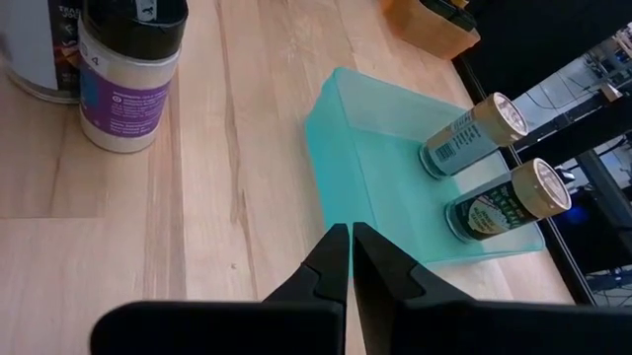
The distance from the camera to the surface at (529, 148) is 1493 millimeters.
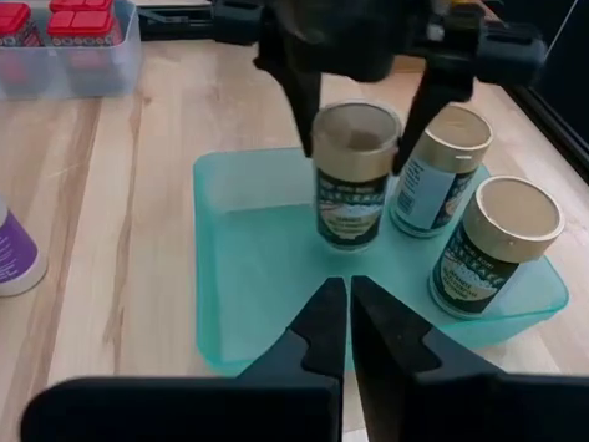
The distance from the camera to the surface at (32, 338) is 307 millimeters.
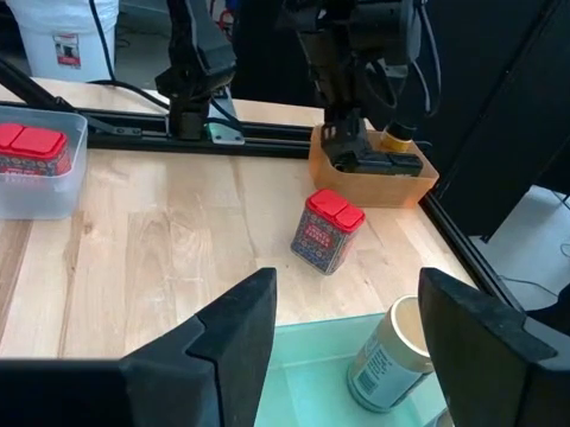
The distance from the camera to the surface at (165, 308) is 392 millimeters.
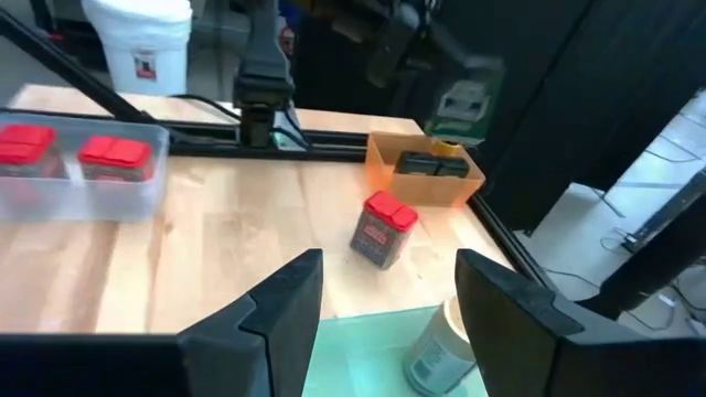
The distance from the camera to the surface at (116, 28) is 1661 millimeters.
